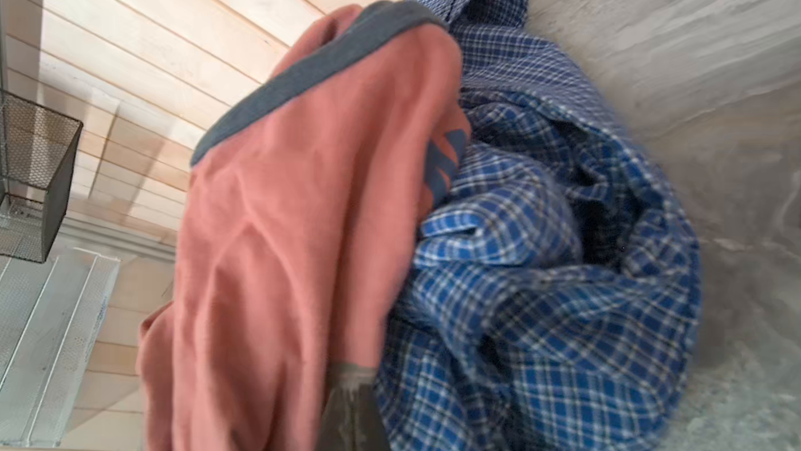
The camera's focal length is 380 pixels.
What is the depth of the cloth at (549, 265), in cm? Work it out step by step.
True size ≈ 8.2 cm
Endpoints: (414, 254), (698, 278)
Size in the image = sqrt((698 - 414)^2 + (278 - 254)^2) = 285 px
Depth = focal length * true size / size in the image = 380 * 8.2 / 285 = 10.9 cm
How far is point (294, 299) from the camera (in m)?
0.124
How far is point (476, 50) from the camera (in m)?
0.231
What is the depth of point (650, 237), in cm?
11.0
